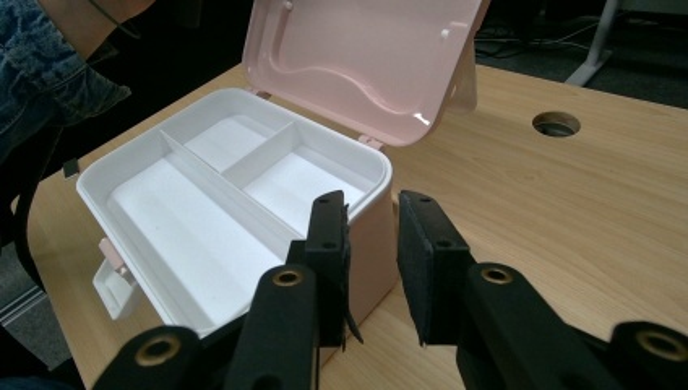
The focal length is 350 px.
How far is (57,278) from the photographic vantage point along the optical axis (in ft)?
1.26

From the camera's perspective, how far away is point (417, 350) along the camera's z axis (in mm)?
269

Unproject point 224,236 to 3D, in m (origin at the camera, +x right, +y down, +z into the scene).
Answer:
(-0.081, 0.029, 0.241)

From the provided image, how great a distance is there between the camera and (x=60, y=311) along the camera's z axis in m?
0.35

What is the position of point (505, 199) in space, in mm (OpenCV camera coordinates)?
(162, 4, 351)

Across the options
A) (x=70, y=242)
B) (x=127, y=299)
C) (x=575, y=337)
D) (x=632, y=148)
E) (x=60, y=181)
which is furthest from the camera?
(x=60, y=181)

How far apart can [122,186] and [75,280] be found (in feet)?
0.53

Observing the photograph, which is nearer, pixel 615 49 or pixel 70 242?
pixel 70 242

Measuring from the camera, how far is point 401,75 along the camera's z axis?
26.2 centimetres

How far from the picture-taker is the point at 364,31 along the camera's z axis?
11.05 inches

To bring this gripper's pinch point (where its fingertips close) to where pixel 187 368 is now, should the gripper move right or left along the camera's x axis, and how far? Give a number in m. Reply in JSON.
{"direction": "left", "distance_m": 0.032}

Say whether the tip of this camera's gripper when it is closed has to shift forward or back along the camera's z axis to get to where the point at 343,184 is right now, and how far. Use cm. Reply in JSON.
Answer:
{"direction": "forward", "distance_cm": 14.3}

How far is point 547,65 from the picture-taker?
63.52 inches

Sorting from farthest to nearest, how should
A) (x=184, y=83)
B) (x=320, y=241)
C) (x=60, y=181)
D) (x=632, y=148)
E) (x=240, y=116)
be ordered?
(x=184, y=83)
(x=60, y=181)
(x=632, y=148)
(x=240, y=116)
(x=320, y=241)

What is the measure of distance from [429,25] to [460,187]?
179mm

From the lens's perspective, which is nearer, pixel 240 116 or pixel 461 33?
pixel 461 33

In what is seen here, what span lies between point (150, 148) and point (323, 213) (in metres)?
0.28

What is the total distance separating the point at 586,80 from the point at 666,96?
0.27 m

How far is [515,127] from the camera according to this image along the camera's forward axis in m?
0.42

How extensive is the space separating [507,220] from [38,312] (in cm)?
143.4

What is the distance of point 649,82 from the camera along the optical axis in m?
1.41

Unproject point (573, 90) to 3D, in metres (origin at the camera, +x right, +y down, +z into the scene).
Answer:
(0.294, -0.133, 0.447)

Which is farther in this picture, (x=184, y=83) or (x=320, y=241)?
(x=184, y=83)

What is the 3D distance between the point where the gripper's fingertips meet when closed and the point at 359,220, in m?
0.10

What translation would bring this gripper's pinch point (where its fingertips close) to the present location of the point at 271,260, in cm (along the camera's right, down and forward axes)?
(-5.4, 3.5, 10.8)

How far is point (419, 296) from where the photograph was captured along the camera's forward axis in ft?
0.27

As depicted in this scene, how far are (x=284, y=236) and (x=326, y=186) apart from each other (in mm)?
54
